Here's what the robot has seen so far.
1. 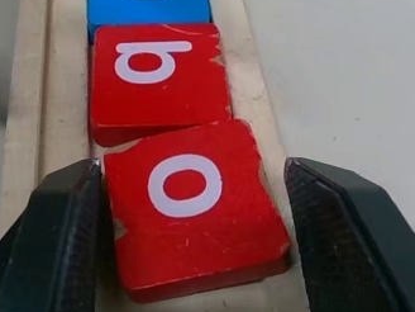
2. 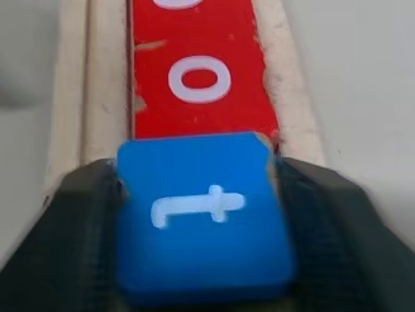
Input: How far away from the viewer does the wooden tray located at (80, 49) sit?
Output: about 4.9 inches
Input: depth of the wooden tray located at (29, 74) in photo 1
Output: about 4.6 inches
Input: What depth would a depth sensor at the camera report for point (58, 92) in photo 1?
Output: about 4.5 inches
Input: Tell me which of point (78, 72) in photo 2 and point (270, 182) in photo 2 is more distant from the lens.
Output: point (78, 72) in photo 2
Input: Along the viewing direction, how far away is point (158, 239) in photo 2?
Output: about 3.4 inches
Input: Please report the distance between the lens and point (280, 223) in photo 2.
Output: about 3.5 inches
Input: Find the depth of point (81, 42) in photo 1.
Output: about 4.8 inches
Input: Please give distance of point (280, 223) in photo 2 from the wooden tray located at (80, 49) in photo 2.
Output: about 2.8 inches
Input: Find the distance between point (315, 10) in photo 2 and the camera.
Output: about 5.5 inches
